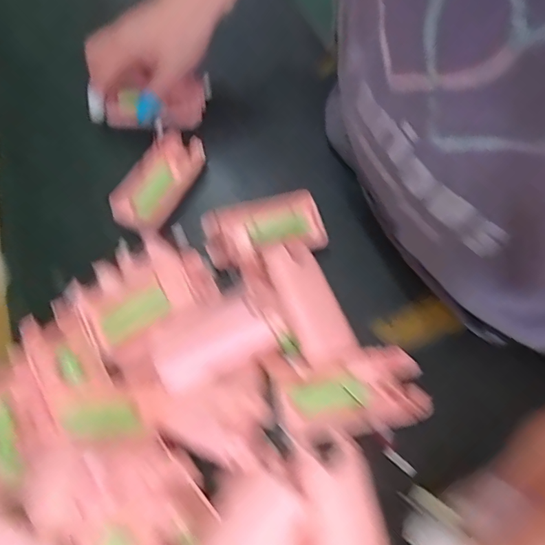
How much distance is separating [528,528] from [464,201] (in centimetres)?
16.3

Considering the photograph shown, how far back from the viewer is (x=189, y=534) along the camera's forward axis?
0.883 feet

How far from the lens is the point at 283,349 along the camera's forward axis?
0.312 metres

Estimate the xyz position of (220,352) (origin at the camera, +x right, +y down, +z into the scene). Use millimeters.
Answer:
(-35, 53, 308)

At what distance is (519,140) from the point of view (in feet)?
0.704

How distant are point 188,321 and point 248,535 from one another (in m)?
0.141

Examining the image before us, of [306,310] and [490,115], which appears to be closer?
[490,115]

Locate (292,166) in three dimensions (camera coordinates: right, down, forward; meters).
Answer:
(0.020, -0.104, 0.455)

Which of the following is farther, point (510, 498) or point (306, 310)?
point (306, 310)

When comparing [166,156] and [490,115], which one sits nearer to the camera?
[490,115]

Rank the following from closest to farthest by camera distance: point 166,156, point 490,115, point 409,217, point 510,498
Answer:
point 510,498
point 490,115
point 409,217
point 166,156

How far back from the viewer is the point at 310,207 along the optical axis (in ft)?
1.264

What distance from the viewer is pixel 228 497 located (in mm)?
280

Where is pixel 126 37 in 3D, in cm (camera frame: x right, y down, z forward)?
(-13.0, -20.9, 41.3)

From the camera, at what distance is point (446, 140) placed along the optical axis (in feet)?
0.827

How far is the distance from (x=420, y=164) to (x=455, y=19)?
0.080m

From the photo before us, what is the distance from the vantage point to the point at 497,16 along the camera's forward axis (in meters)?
0.202

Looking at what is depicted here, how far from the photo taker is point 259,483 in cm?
28.3

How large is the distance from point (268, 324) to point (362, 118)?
0.152 meters

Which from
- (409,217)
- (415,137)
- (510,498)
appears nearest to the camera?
(510,498)

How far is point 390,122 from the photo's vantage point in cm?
28.5

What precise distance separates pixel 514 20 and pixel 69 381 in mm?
329
